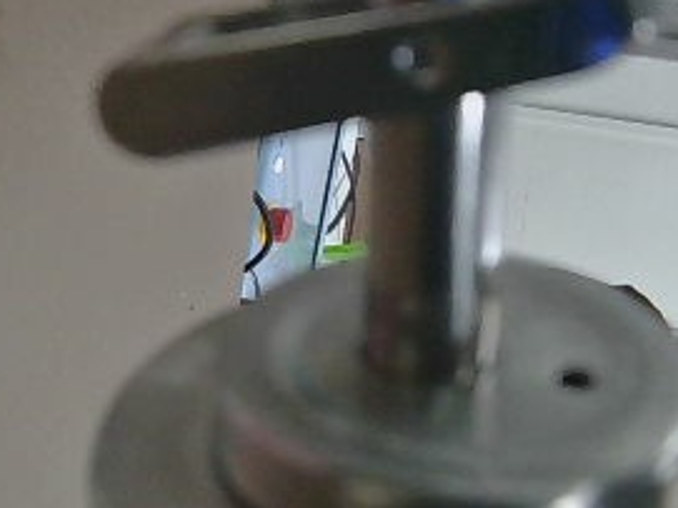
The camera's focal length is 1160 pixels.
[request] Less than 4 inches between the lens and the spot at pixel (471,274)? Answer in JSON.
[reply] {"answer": false}
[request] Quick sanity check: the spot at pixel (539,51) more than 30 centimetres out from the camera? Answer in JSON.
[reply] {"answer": false}
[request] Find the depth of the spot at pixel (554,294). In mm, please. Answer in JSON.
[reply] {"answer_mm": 153}
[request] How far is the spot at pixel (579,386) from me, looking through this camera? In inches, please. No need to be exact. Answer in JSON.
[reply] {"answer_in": 5}
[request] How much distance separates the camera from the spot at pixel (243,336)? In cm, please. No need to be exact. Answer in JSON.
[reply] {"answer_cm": 14}
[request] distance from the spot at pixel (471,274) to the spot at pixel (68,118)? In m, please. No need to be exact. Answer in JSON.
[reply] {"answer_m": 0.32}
